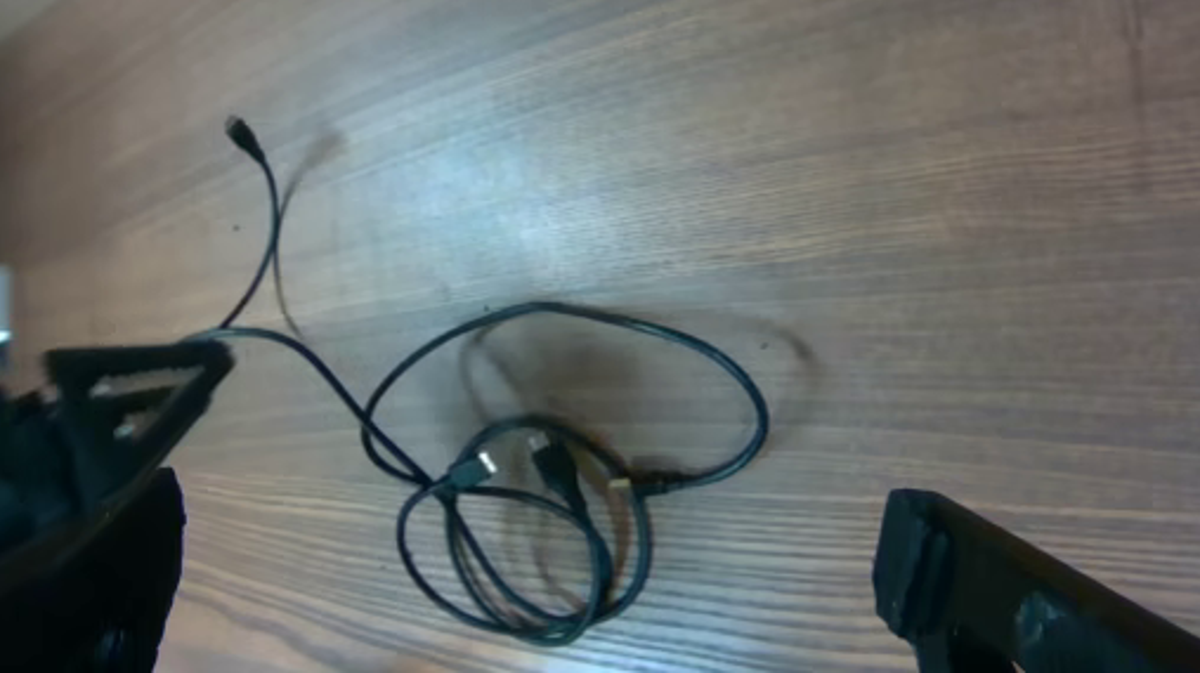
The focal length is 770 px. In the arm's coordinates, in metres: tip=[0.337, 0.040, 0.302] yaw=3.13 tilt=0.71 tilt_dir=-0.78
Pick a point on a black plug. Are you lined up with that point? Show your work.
Black plug: pixel (556, 464)
Spot straight below the gripper: (889, 345)
Offset right in the image ≈ -0.184 m
Offset up in the image ≈ -0.080 m
Image right, in the arm's axes = (cos(yaw), sin(yaw)) = (cos(3.13), sin(3.13)) = (-1.000, 0.012)
Image up, in the arm's axes = (-sin(yaw), cos(yaw)) = (-0.012, -1.000)
Move = offset right * image right + offset up * image up = -0.184 * (-1.000, 0.012) + (-0.080) * (-0.012, -1.000) = (0.185, 0.078) m
Goal = tip + move = (0.337, 0.040) + (0.185, 0.078) = (0.522, 0.118) m
Length of the move = sqrt(0.185^2 + 0.078^2) = 0.201 m
Lined up (within 0.02 m)? 0.201 >= 0.02, so no
